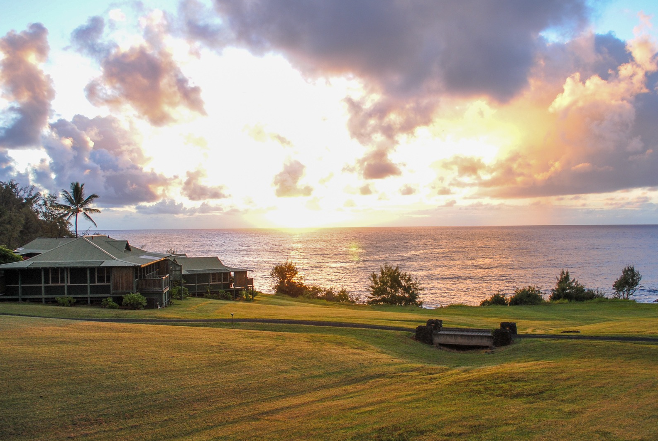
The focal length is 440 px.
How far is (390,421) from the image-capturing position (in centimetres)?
877

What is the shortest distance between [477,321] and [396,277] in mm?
25946

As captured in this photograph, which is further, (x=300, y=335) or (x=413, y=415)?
(x=300, y=335)

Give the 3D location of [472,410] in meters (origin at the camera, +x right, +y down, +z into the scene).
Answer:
(3.12, 4.14, 9.38)

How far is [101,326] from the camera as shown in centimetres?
1845

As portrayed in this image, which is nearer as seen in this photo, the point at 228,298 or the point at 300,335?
the point at 300,335

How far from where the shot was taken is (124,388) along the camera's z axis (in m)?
10.4

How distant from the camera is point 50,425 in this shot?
8305 millimetres

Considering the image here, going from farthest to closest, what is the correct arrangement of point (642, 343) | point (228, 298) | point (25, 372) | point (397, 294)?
point (397, 294), point (228, 298), point (642, 343), point (25, 372)

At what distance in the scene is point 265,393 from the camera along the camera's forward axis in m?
10.8

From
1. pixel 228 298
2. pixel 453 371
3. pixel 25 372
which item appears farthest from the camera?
pixel 228 298

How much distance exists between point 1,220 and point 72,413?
78568mm

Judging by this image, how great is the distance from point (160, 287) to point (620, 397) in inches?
1071

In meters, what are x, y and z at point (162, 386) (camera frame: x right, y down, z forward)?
(-4.16, 4.14, 10.64)

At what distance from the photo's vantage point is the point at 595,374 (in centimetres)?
1219

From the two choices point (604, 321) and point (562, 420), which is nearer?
point (562, 420)

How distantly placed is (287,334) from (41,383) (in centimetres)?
1016

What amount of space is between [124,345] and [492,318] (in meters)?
24.0

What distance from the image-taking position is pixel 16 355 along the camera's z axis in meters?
12.2

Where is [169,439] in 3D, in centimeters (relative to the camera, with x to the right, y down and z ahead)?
(-301, 415, 804)

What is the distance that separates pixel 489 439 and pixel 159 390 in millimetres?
7459

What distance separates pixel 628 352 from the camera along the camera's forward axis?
15468 mm

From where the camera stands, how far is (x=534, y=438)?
7.86m
